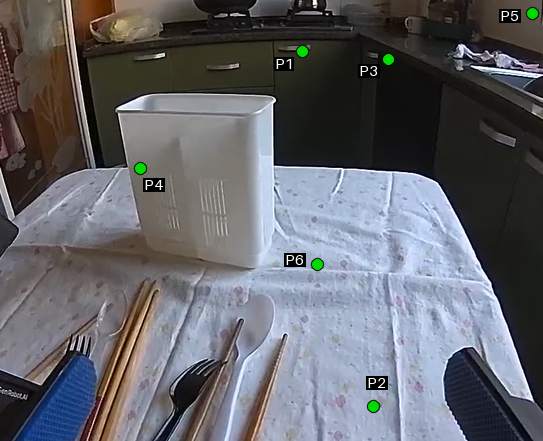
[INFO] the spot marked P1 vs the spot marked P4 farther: The spot marked P1
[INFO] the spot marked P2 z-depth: 0.27 m
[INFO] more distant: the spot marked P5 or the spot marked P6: The spot marked P5
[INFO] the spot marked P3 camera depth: 1.45 m
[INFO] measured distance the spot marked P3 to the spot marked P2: 1.42 m
